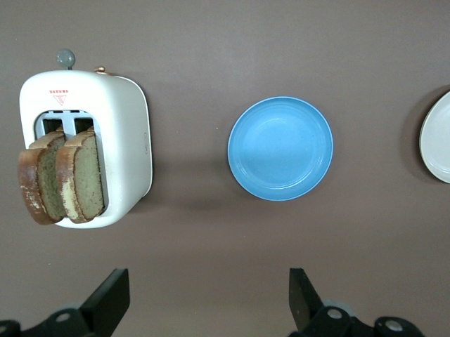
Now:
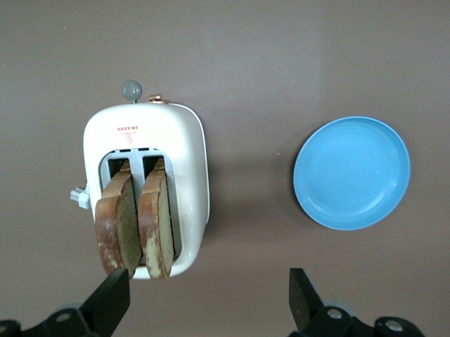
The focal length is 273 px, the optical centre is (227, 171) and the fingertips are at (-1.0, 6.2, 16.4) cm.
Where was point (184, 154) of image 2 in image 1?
[111, 118]
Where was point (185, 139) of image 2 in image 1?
[113, 104]
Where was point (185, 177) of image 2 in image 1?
[112, 139]
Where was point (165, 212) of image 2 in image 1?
[90, 167]
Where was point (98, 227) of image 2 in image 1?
[20, 172]
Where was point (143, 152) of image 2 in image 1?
[74, 114]
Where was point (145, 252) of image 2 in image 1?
[62, 195]
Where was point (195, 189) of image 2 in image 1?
[123, 150]
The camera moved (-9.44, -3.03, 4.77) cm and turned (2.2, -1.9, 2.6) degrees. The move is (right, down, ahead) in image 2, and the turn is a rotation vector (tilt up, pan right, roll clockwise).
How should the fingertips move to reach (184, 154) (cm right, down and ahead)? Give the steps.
Same point in image 1: (111, 118)
Lens distortion: small
Corrected for the turn = (111, 118) rotated by (-2.2, 1.9, -2.6) degrees = (120, 134)
Shift in x = 120 - 184 = -64 px
Pixels from centre = 120 - 227 = -107 px
Depth = (focal length · move right - pixels from centre · move ahead) / shift = (273 · (-9.44) - (-107) · 4.77) / (-64) = (-2577.12 - (-510.39)) / (-64) = -2066.73 / (-64) = 32.3 cm
Right of the camera = (x - centre x) · depth / focal length = (184 - 227) · 32.3 / 273 = -5.1 cm
Down from the camera = (y - centre y) · depth / focal length = (154 - 171) · 32.3 / 273 = -2.0 cm
Offset = (right, down, depth) - fingertips = (-5.1, -2.0, 32.3) - (-1.0, 6.2, 16.4) = (-4.1, -8.2, 15.9) cm
Would the fingertips close on that exact spot? no
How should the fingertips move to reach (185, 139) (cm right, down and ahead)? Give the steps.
Same point in image 1: (113, 104)
Lens distortion: small
Corrected for the turn = (113, 104) rotated by (-2.2, 1.9, -2.6) degrees = (122, 121)
Shift in x = 122 - 185 = -63 px
Pixels from centre = 122 - 227 = -105 px
Depth = (focal length · move right - pixels from centre · move ahead) / shift = (273 · (-9.44) - (-105) · 4.77) / (-63) = (-2577.12 - (-500.85)) / (-63) = -2076.27 / (-63) = 33.0 cm
Right of the camera = (x - centre x) · depth / focal length = (185 - 227) · 33.0 / 273 = -5.1 cm
Down from the camera = (y - centre y) · depth / focal length = (139 - 171) · 33.0 / 273 = -3.9 cm
Offset = (right, down, depth) - fingertips = (-5.1, -3.9, 33.0) - (-1.0, 6.2, 16.4) = (-4.1, -10.1, 16.6) cm
Would the fingertips close on that exact spot? no
